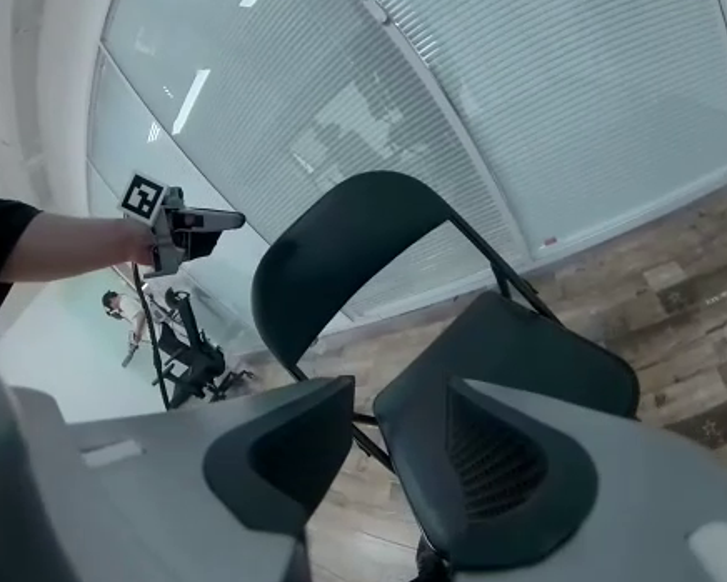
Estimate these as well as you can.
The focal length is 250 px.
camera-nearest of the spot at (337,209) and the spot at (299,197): spot at (337,209)
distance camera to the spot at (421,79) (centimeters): 61.7
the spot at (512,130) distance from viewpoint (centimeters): 62.6
